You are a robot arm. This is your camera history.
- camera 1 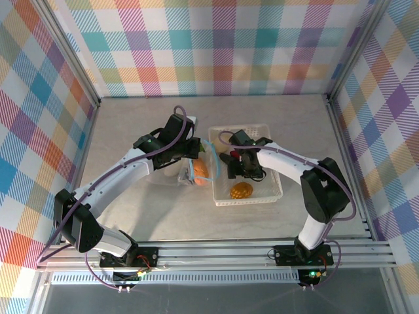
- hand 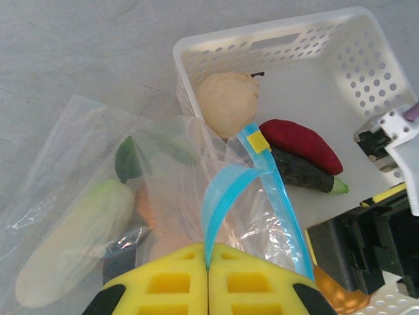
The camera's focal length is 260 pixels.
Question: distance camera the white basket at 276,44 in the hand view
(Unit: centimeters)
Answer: 33.6 cm

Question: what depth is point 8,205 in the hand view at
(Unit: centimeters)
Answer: 25.6 cm

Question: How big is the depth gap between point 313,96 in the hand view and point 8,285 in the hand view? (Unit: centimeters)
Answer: 12.5 cm

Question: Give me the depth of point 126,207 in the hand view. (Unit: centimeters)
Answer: 23.9 cm

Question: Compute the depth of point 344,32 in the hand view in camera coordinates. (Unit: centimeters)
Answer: 34.1 cm

